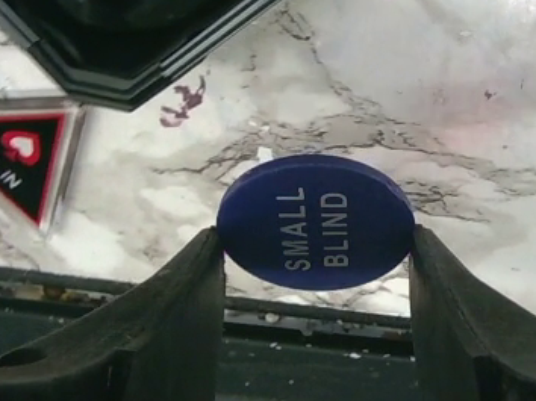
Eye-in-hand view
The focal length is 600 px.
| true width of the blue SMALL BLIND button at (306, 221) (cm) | 4.6 |
